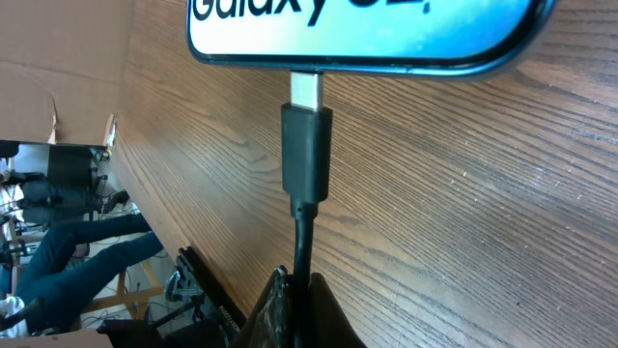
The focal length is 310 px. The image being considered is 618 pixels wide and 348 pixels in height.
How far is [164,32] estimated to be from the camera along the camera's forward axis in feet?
1.784

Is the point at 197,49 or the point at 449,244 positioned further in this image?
the point at 449,244

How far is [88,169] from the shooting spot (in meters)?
3.117

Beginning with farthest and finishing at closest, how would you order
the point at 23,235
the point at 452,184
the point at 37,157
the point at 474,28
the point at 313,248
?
the point at 37,157
the point at 23,235
the point at 313,248
the point at 452,184
the point at 474,28

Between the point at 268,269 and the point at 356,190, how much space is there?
15.4 centimetres

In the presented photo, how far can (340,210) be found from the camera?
0.983 ft

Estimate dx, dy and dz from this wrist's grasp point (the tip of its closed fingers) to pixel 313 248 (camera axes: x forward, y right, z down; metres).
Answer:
(0.228, 0.008, 0.043)

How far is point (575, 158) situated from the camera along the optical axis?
186 millimetres

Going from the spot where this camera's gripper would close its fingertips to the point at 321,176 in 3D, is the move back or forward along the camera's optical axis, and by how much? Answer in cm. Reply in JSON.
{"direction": "back", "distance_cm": 1.8}

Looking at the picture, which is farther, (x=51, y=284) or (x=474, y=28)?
(x=51, y=284)

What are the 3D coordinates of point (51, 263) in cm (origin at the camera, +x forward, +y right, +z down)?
(165.3, -135.7, 48.3)

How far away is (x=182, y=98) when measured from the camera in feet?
1.652

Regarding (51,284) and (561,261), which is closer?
(561,261)

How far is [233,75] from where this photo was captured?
0.412 meters

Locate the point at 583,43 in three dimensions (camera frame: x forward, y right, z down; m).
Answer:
(0.184, 0.164, -0.076)

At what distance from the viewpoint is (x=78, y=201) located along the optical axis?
9.716 feet

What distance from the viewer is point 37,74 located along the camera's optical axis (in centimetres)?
56.6

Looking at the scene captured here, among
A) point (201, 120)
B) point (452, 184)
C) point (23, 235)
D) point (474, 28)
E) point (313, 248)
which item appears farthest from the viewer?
point (23, 235)

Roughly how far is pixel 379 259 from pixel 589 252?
0.459ft

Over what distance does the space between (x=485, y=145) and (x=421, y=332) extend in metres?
0.153

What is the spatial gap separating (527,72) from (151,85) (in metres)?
0.584

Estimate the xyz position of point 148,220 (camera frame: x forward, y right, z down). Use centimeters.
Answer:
(59.4, -30.0, 9.2)

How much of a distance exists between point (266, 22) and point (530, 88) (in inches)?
8.17

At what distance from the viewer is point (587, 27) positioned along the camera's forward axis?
0.599ft

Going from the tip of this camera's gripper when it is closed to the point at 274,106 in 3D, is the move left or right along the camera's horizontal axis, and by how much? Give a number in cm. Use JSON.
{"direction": "left", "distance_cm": 3.6}

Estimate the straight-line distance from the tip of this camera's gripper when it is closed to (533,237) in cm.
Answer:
18.0

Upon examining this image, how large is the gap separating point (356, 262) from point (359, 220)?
0.039 metres
